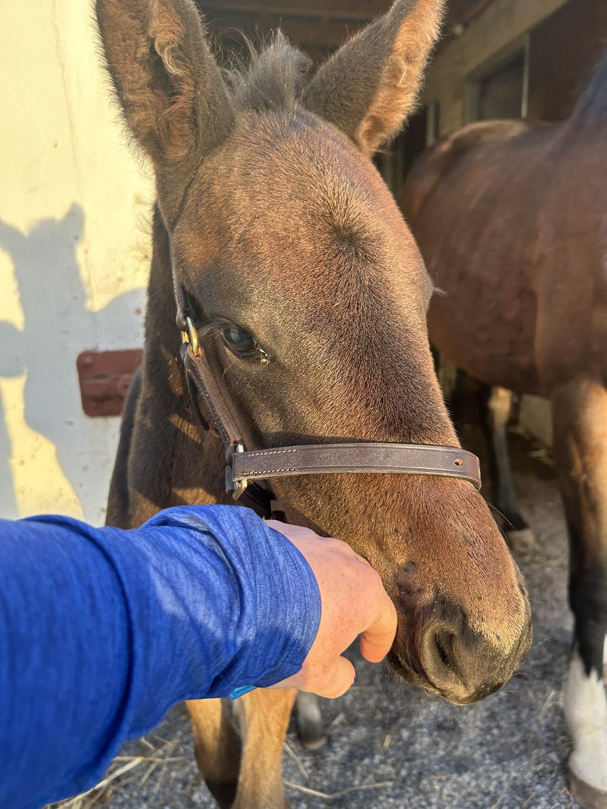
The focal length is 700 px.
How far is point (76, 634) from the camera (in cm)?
32.9
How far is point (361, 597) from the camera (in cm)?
43.2
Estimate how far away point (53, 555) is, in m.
0.340
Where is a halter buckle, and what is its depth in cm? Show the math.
Location: (229, 477)
Endpoints: (235, 443), (235, 499)
Span in the image = 499 - 443 = 56 px
True span ≈ 4.2 cm
Depth = focal length * true span / span in the image = 700 * 4.2 / 56 = 52.5 cm
